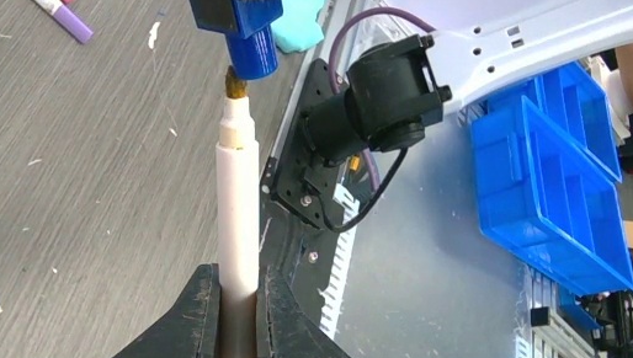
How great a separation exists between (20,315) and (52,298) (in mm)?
23

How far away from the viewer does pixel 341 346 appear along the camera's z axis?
1.652ft

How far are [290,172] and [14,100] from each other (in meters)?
0.253

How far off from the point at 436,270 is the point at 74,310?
45.5cm

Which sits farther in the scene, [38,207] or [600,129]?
[600,129]

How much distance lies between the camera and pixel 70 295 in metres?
0.331

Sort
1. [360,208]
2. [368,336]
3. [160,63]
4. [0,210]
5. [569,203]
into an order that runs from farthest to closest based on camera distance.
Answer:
1. [569,203]
2. [360,208]
3. [368,336]
4. [160,63]
5. [0,210]

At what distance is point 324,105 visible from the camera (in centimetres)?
53.8

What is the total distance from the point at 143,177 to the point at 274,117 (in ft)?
0.578

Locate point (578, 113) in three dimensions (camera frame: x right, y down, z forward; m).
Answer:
(0.480, -0.118, 1.073)

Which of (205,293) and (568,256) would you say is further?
(568,256)

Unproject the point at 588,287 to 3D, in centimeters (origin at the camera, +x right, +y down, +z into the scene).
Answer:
(43.3, 17.7, 91.1)

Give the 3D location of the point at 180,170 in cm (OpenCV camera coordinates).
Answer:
(-11.3, -0.7, 43.3)

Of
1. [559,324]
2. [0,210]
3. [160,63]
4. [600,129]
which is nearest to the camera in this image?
[0,210]

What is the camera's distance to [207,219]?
43.8cm

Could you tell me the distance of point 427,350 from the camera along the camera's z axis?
23.73 inches

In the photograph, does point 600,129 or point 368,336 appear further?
point 600,129

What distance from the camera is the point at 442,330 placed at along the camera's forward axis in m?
0.636

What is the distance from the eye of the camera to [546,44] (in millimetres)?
445

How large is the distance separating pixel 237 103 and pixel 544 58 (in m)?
0.400

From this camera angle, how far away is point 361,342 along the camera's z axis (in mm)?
525

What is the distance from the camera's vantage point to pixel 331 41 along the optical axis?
66.5cm

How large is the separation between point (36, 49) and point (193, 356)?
367 millimetres
